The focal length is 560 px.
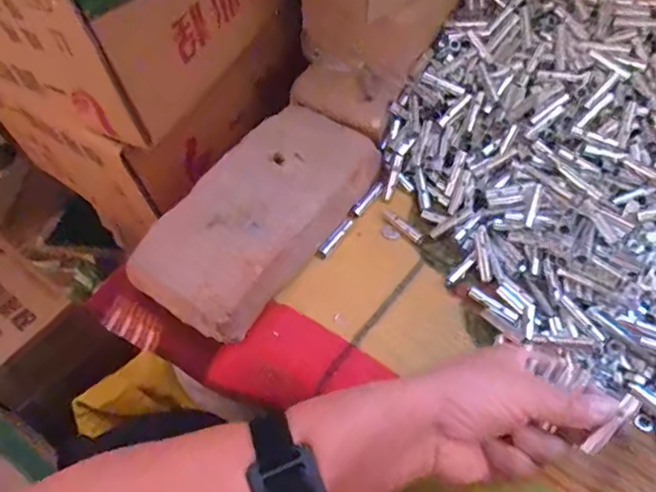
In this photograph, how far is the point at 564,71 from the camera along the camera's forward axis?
1.740 ft

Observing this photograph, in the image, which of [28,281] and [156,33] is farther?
[28,281]

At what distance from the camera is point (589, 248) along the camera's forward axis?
1.464ft

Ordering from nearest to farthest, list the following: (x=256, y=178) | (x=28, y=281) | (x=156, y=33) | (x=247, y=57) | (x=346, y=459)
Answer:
(x=346, y=459), (x=156, y=33), (x=256, y=178), (x=247, y=57), (x=28, y=281)

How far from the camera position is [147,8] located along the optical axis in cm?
42.7

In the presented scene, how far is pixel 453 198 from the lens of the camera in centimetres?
52.6

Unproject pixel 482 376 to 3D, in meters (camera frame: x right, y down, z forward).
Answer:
(0.090, 0.077, 0.326)

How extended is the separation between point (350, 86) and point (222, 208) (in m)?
0.190

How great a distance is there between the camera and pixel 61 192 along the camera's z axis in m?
0.991

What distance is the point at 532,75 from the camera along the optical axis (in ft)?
1.754

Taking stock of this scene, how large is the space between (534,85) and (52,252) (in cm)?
93.9

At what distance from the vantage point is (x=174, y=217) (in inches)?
18.86

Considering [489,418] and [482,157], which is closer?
[489,418]

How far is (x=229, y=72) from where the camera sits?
0.547 meters

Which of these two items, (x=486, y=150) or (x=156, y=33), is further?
(x=486, y=150)

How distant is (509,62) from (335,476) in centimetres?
42.6

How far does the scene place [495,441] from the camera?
0.322 m

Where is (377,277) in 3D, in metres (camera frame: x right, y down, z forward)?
(0.047, 0.030, 0.524)

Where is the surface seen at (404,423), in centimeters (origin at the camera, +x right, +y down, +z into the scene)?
(4.3, 10.0, 31.5)

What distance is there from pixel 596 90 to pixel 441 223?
193 mm

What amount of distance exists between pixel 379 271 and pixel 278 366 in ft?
0.451

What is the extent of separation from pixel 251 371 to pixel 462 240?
21.7 centimetres

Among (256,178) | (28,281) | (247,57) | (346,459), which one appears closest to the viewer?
(346,459)
